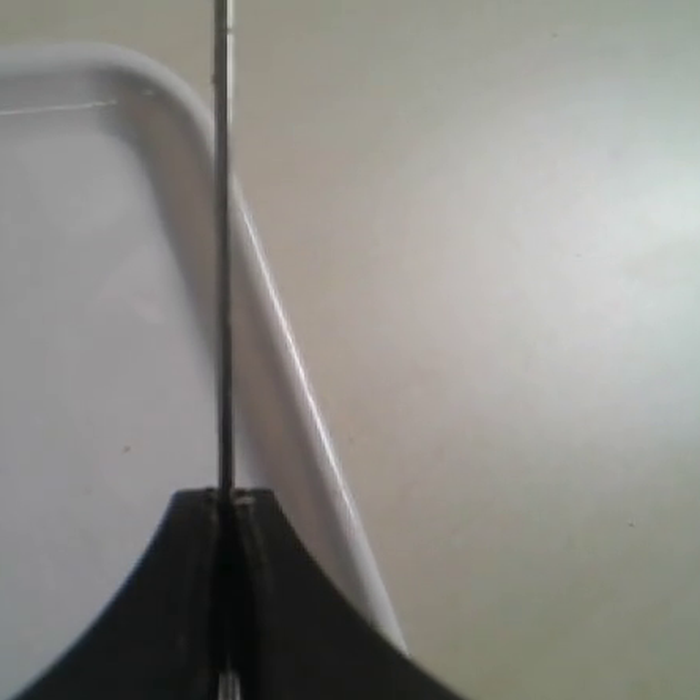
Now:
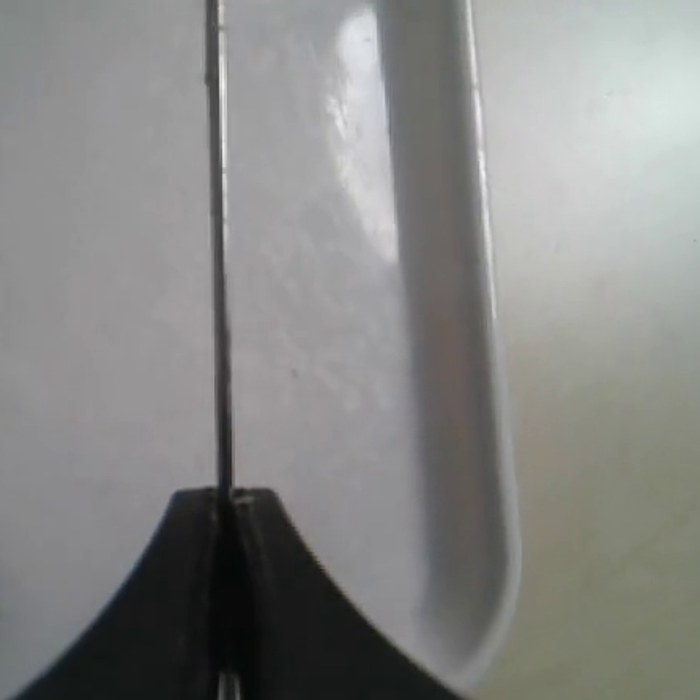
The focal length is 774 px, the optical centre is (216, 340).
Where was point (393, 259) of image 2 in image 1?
hidden
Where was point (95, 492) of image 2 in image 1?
out of view
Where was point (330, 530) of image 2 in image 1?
out of view
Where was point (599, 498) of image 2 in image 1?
out of view
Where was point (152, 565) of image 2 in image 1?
on the gripper
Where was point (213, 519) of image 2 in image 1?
on the gripper
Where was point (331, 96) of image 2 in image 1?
hidden
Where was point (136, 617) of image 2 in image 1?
on the gripper
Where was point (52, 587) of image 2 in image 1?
out of view
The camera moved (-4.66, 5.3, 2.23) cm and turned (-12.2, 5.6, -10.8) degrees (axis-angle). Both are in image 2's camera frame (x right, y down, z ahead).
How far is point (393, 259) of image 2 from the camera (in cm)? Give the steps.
Match in image 1: hidden, so can't triangulate
Depth by eye ≈ 17.7 cm
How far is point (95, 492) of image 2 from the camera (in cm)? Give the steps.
Match in image 1: out of view, so can't triangulate
Depth by eye ≈ 14.4 cm
